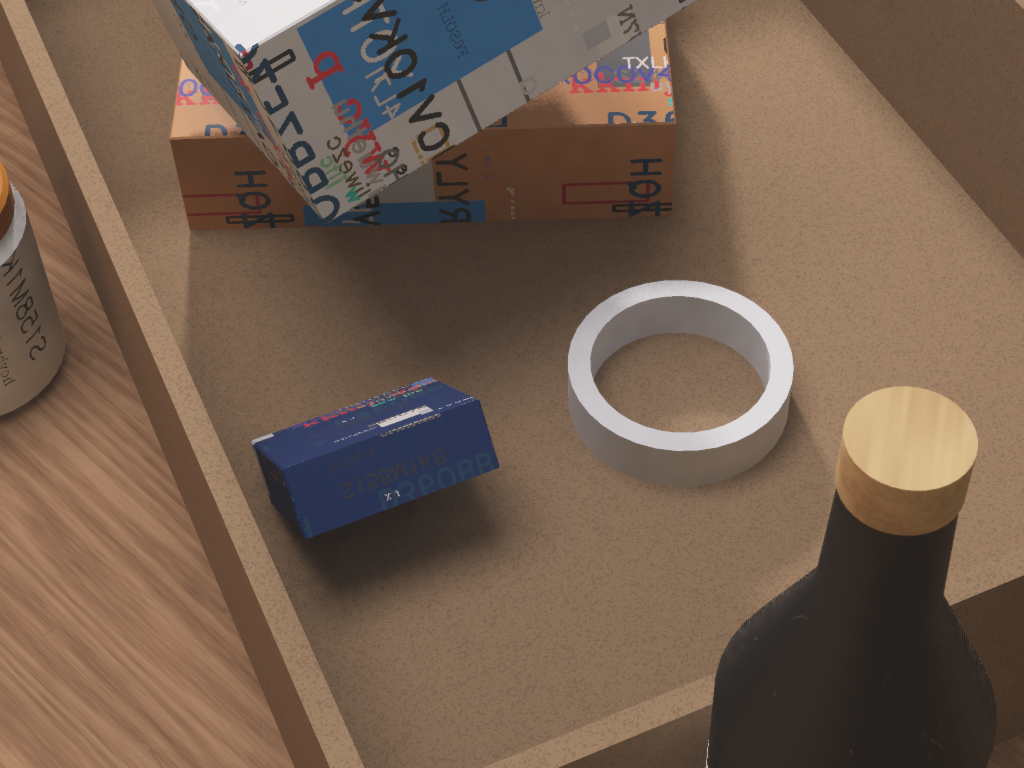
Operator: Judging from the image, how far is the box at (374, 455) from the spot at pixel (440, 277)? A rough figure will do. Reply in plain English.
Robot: ~16cm
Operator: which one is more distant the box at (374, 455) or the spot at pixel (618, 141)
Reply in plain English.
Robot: The spot at pixel (618, 141), it's more distant.
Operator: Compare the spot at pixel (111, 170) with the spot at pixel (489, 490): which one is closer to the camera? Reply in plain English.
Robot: The spot at pixel (489, 490), it seems.
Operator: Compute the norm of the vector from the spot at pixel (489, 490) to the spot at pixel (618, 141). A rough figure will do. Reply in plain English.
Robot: roughly 17cm
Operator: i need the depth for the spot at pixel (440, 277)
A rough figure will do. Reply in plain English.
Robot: Depth: 88cm.
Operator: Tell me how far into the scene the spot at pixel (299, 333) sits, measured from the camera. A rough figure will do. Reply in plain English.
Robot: 86cm or so.
